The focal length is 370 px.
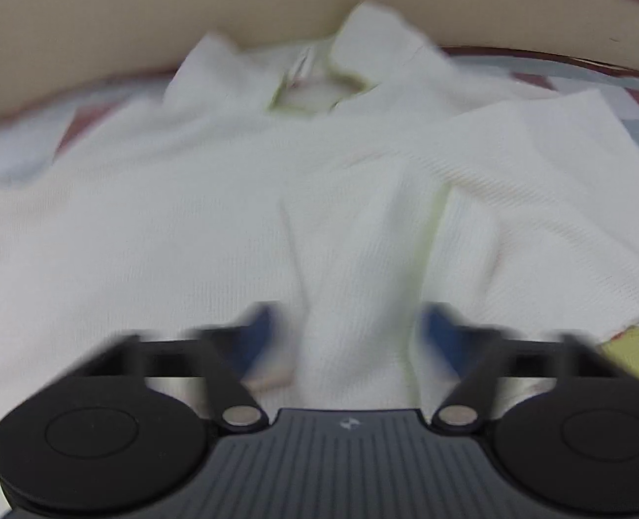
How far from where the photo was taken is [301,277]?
0.166 meters

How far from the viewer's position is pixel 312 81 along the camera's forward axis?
25.9 cm

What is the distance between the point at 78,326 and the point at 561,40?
20.45 inches

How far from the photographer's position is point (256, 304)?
0.524 ft

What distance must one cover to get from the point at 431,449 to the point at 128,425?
5.4 cm

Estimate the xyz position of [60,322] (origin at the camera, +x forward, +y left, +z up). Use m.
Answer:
(0.162, 0.141, -0.038)

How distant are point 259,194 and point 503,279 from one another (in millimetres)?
133

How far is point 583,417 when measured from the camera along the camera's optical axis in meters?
0.052

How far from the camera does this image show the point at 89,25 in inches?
10.06

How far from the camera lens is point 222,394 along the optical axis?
0.071 m

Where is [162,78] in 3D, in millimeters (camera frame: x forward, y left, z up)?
(303, 158, 171)

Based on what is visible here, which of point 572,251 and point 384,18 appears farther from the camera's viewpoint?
point 384,18

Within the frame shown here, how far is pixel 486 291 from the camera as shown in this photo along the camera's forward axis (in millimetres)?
156

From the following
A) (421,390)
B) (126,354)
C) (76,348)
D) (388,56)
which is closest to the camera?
(126,354)

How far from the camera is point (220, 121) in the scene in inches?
8.94

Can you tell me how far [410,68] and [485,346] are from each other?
0.769ft

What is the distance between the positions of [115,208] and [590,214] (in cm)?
29.0

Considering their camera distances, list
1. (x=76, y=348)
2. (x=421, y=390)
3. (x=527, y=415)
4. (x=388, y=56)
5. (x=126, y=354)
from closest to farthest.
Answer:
1. (x=527, y=415)
2. (x=126, y=354)
3. (x=421, y=390)
4. (x=76, y=348)
5. (x=388, y=56)

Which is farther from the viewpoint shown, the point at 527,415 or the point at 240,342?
the point at 240,342

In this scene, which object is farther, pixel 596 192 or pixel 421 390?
pixel 596 192

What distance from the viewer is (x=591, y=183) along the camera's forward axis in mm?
192

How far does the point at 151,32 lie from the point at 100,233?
225 mm

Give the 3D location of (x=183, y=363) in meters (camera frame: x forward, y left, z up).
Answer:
(0.088, 0.035, -0.027)
